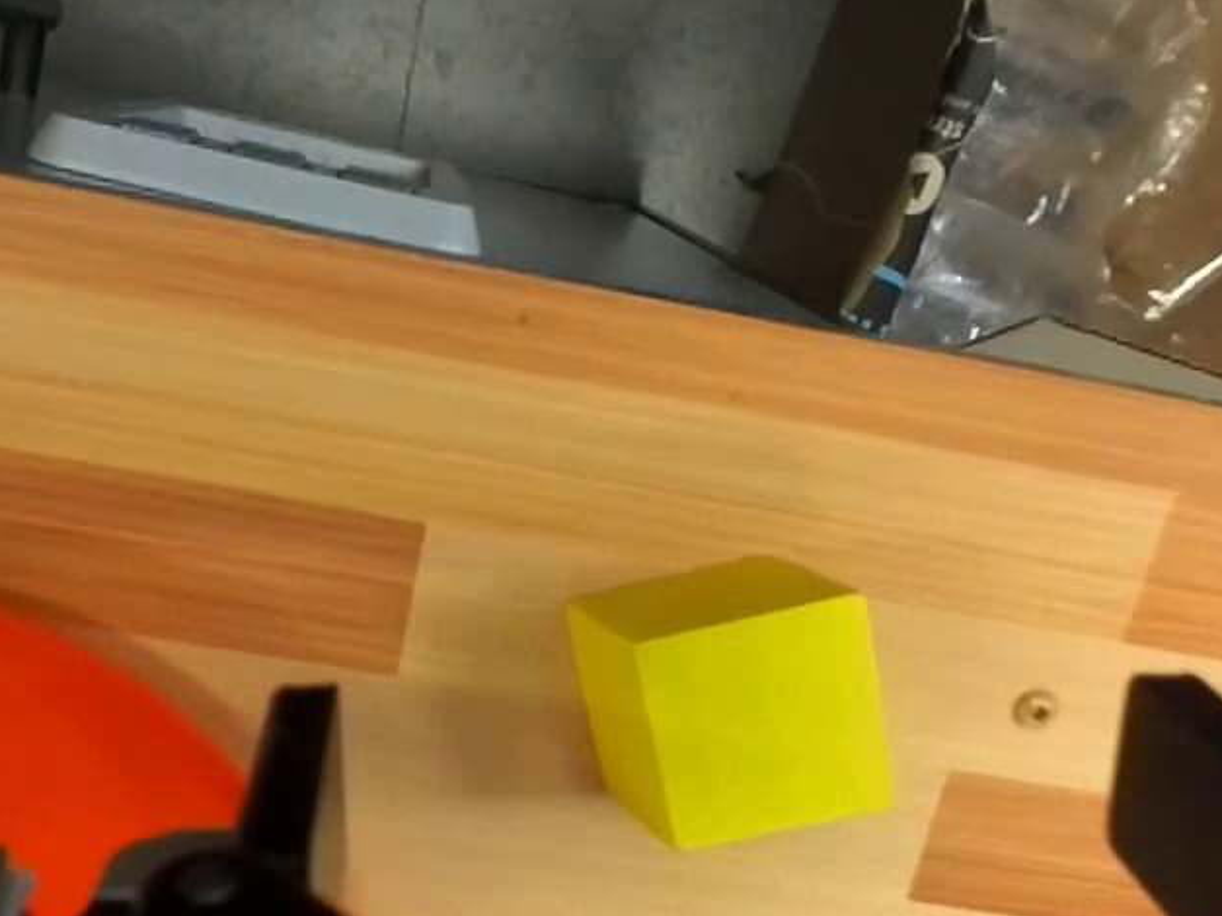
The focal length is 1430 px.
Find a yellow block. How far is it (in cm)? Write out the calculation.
Position in the image: (722, 653)
Endpoints: (707, 568), (762, 832)
Span in the image = √((762 − 707)² + (832 − 568)²) = 270 px
Actual span ≈ 4.8 cm
Depth = focal length × actual span / span in the image = 1430 × 4.8 / 270 = 25.4 cm
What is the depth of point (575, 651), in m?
0.272
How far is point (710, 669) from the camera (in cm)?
24.3
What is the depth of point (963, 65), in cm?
45.8
